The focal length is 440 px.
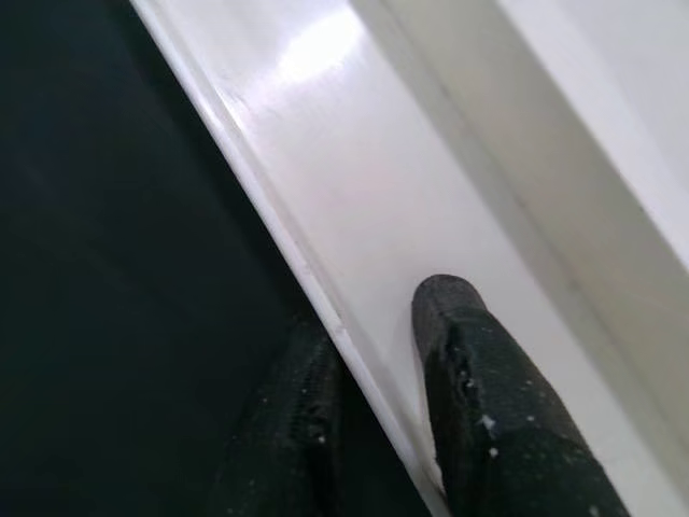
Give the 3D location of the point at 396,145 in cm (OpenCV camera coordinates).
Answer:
(1.4, -2.7, 11.3)

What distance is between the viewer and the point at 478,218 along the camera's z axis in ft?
0.38

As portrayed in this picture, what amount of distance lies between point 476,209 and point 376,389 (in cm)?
6.2

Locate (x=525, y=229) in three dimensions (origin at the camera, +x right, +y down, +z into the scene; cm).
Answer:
(4.9, -0.6, 11.7)

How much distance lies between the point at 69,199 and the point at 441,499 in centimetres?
11.2

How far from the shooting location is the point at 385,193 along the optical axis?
0.388 feet

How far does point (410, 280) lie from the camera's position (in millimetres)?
113

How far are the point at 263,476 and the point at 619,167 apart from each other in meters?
0.08

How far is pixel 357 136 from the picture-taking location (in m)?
0.11

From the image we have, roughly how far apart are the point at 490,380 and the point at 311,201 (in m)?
0.06

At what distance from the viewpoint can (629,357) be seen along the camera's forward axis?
0.10 meters

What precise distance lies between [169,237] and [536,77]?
0.295ft

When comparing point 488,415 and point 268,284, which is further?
point 268,284

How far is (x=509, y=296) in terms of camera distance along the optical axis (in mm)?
109

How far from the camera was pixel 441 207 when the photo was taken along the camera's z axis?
12.0 centimetres

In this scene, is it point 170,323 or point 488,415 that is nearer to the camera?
point 488,415

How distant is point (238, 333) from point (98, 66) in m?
0.07

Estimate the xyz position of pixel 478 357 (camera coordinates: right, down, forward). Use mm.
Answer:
(19, 15, 62)

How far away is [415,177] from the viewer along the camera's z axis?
0.12m

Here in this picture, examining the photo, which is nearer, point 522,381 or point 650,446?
point 522,381

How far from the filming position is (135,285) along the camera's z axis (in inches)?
4.22
